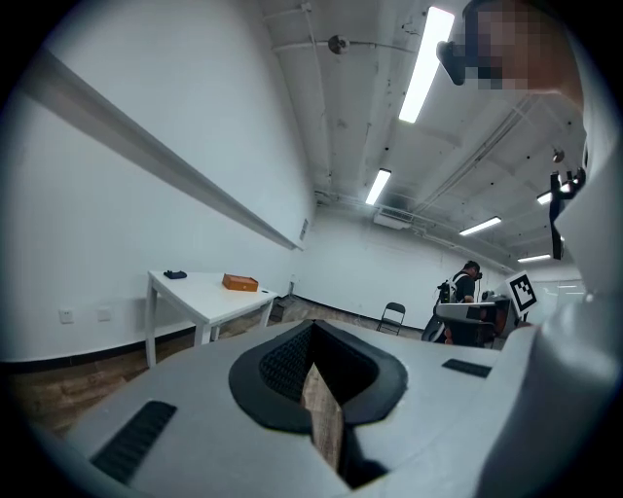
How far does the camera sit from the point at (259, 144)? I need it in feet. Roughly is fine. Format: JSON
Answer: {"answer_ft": 4}
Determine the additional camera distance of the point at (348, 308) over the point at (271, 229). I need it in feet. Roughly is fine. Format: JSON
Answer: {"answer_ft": 6}
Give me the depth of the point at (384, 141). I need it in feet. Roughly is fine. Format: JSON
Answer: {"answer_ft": 7}
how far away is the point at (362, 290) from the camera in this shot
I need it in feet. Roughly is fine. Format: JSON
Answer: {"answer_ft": 13}
